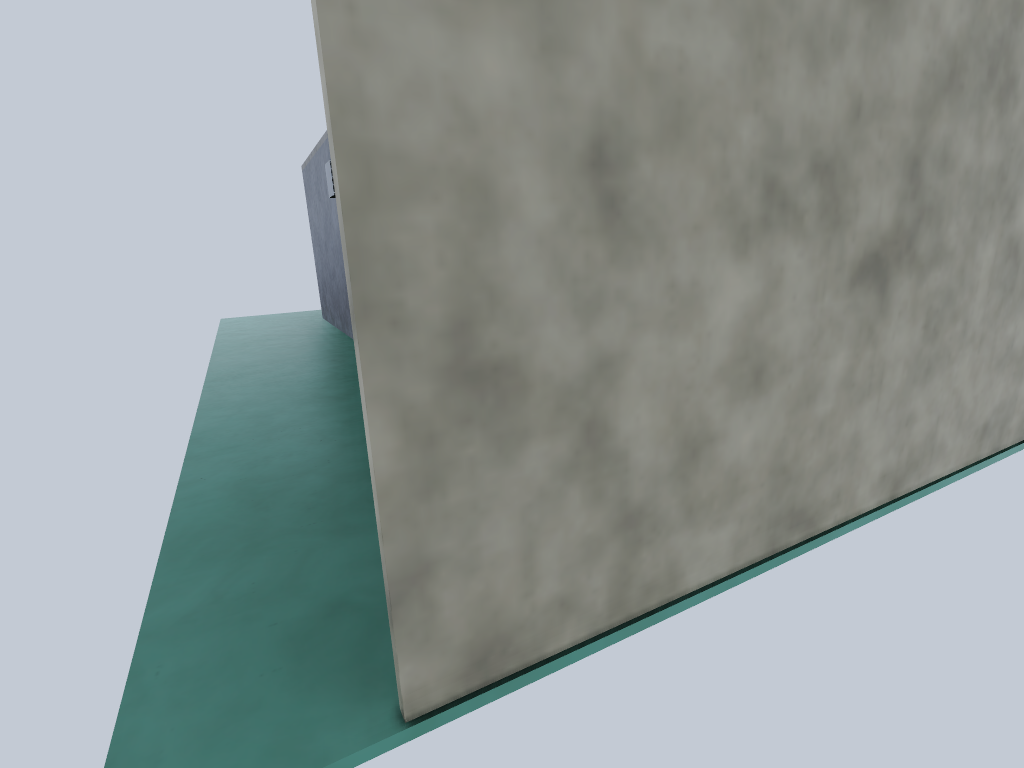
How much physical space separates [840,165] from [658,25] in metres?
0.99

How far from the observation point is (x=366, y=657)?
182.9 cm

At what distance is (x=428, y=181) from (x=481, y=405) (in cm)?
60.3

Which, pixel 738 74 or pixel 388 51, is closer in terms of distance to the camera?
pixel 388 51

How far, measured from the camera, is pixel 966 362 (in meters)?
2.79

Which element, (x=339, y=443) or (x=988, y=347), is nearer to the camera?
(x=988, y=347)

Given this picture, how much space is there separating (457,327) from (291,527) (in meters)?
1.93

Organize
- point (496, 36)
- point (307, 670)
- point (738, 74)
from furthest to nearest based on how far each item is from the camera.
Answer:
point (307, 670) > point (738, 74) > point (496, 36)

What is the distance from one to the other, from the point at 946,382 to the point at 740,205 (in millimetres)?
1906

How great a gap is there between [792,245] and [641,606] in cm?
148.1

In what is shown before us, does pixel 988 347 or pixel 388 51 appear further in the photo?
pixel 988 347

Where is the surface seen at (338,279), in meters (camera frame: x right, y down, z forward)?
(-3.015, -1.816, 8.912)

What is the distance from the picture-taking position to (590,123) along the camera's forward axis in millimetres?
1427

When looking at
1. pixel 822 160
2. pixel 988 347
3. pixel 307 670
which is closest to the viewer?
pixel 307 670

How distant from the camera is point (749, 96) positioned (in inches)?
65.91

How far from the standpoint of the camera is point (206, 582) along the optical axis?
2.29 metres

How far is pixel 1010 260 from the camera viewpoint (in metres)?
2.77

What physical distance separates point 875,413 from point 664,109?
1855 mm

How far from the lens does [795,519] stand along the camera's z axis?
2.33 metres

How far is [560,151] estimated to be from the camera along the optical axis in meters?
1.40

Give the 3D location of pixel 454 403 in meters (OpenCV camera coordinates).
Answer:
(-0.159, 0.054, 1.416)

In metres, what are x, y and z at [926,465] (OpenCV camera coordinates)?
(2.282, 0.449, 2.824)

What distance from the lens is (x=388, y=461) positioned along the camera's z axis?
1362 millimetres
